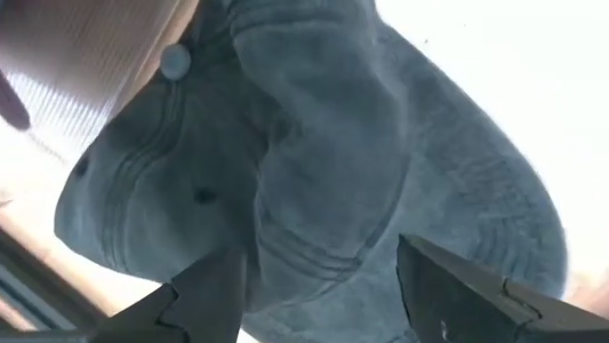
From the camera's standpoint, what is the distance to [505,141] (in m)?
0.157

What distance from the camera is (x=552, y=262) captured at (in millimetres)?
152

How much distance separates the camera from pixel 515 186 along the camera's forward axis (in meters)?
0.154

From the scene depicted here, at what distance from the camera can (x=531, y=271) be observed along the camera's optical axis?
0.492 feet

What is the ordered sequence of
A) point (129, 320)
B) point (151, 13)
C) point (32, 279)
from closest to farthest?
point (129, 320) → point (151, 13) → point (32, 279)

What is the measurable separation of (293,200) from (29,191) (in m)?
0.179

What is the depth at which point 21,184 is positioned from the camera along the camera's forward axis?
212 millimetres

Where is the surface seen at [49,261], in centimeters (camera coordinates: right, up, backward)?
(-15.7, -5.5, -21.7)

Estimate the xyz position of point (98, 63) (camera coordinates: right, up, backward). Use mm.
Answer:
(-109, 57, -191)

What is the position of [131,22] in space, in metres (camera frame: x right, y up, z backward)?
(-0.088, 0.076, -0.185)

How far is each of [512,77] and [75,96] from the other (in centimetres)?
21.9

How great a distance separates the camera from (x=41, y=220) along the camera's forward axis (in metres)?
0.213

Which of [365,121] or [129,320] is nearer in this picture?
[129,320]

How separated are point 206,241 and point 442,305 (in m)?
0.092

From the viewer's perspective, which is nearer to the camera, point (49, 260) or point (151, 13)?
point (151, 13)

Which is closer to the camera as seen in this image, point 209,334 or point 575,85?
point 209,334

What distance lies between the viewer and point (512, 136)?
17.4cm

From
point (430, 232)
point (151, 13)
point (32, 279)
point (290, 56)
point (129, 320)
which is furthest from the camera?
point (32, 279)

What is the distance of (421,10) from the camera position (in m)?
0.170

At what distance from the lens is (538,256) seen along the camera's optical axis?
0.151 metres

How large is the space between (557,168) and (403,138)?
84 mm

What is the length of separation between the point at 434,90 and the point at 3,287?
0.853 feet
